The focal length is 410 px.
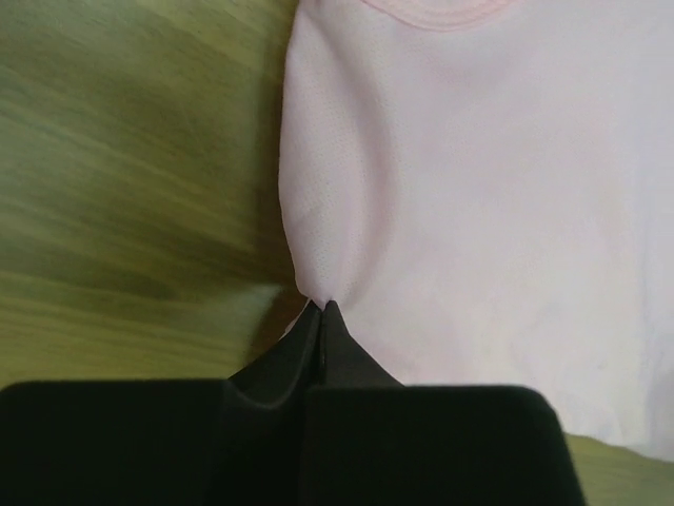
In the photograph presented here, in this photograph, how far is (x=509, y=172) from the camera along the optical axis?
17.7 cm

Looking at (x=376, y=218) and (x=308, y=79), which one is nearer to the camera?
(x=308, y=79)

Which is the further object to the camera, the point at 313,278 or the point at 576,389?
the point at 576,389

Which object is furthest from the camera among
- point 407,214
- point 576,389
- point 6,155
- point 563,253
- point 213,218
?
point 576,389

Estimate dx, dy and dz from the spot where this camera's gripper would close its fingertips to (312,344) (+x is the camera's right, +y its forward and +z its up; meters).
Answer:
(-0.001, -0.045, -0.003)

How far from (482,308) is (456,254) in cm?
3.9

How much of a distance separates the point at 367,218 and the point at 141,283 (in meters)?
0.083

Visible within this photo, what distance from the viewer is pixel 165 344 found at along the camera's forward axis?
0.154 meters

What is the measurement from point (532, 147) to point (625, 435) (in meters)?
0.284

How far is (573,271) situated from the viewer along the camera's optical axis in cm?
22.0

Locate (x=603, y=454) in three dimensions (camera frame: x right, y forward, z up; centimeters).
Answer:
(22.4, 34.6, -16.7)

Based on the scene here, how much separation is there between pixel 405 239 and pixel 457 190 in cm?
3.0

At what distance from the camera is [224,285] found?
152 millimetres

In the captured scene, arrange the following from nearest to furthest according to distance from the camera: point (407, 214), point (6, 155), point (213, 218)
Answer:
point (6, 155) < point (213, 218) < point (407, 214)

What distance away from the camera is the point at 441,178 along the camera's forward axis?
0.538 feet

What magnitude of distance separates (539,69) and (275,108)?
10.7cm

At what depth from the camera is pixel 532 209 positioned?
0.625ft

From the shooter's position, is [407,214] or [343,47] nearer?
[343,47]

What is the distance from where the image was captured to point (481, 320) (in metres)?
0.208

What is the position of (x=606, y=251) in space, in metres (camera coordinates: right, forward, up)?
(0.146, 0.224, 0.004)

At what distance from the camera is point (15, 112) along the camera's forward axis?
10.8 cm

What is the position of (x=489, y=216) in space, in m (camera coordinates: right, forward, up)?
(0.066, 0.183, 0.018)

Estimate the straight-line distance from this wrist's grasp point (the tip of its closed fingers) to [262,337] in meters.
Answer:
0.034

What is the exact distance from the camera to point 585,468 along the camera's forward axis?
343 millimetres

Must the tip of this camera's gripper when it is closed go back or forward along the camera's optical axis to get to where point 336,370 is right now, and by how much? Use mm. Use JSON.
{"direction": "back", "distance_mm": 64}

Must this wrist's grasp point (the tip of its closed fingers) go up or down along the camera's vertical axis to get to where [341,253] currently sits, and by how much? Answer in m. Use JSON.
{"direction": "up", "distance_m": 0.020}

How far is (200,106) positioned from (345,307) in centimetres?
9.1
